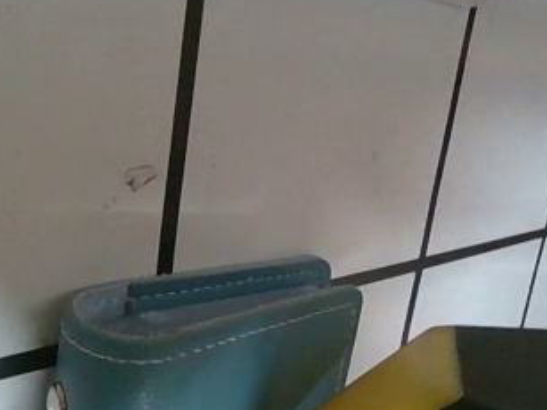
nearer the camera, the point at (412, 16) or the point at (8, 31):
The point at (8, 31)
nearer the camera, the point at (538, 54) or the point at (56, 227):
The point at (56, 227)
depth at the point at (2, 295):
106 mm
distance between the point at (2, 295) and the point at (412, 16):
116 mm
direct distance the point at (179, 368)–the point at (56, 227):
30 mm
measured distance the point at (8, 31) to the point at (538, 54):
186 mm
